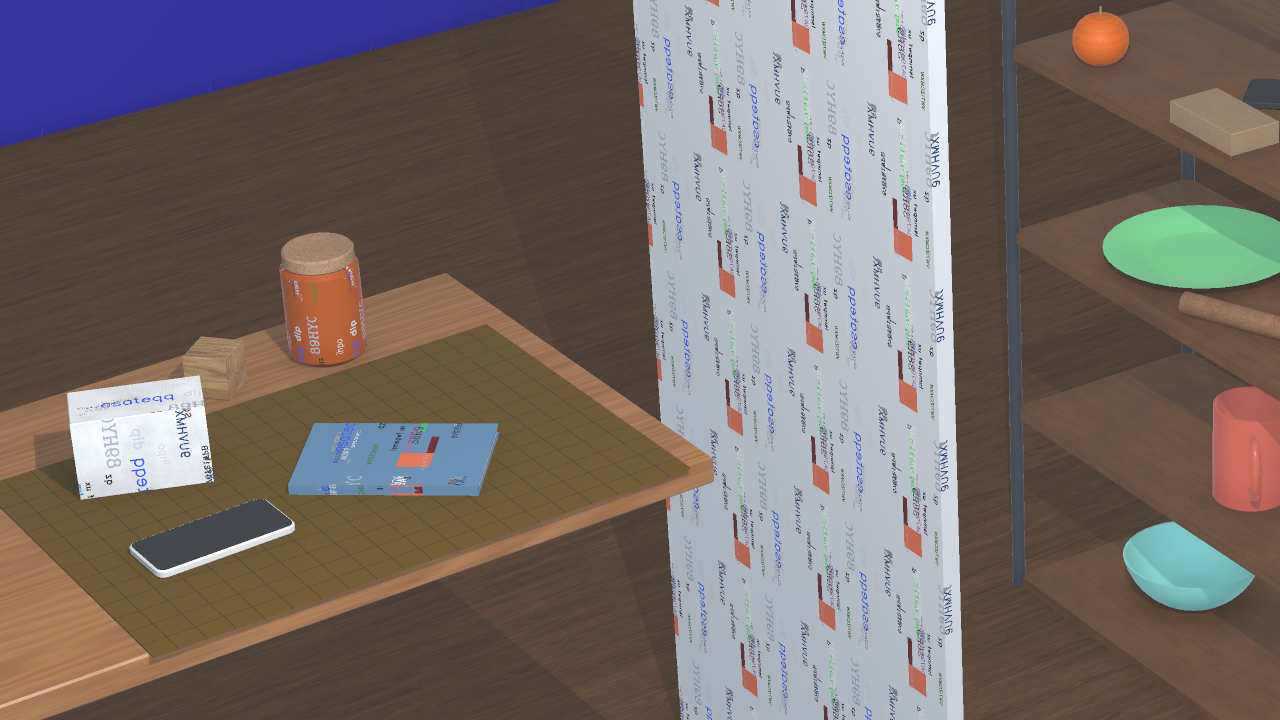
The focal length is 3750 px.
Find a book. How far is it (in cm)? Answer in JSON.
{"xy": [394, 459], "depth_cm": 351.8}
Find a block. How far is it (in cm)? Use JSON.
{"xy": [217, 366], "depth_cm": 365.9}
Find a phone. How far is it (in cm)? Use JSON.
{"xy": [212, 538], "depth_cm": 340.8}
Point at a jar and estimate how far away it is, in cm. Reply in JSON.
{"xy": [322, 300], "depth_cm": 368.7}
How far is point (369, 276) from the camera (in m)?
5.52
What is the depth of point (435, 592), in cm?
468.1
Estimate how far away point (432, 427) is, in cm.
357.1
